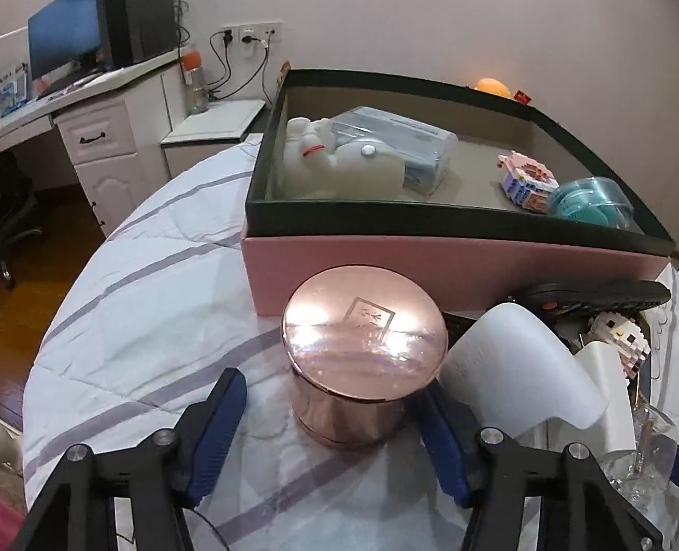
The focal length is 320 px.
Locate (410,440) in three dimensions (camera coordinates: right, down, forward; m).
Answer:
(0.027, 0.060, 0.105)

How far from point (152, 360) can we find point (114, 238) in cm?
10.5

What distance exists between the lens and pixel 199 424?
7.6cm

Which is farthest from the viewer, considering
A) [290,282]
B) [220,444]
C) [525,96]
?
[525,96]

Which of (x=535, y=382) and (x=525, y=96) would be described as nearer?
(x=535, y=382)

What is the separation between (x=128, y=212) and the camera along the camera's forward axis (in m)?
0.93

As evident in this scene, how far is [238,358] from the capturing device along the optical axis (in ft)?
0.40

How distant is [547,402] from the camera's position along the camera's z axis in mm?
73

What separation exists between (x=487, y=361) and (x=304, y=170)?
0.395 ft

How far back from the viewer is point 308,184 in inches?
6.18

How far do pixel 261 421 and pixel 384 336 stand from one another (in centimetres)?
5.7

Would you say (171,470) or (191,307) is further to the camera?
(191,307)

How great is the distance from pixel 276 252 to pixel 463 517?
11.9cm

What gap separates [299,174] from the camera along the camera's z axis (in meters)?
0.15

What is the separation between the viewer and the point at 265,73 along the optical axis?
107.1 cm

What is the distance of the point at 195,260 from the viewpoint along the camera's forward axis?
0.15 metres

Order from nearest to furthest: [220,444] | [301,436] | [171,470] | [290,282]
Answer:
[171,470] → [220,444] → [301,436] → [290,282]

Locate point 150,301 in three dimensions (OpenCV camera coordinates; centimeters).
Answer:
(-9.0, 1.2, 13.4)

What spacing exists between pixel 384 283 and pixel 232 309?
0.242 ft

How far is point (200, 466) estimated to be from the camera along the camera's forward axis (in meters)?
0.07

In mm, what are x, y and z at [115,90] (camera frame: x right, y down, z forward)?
(-613, -530, 613)
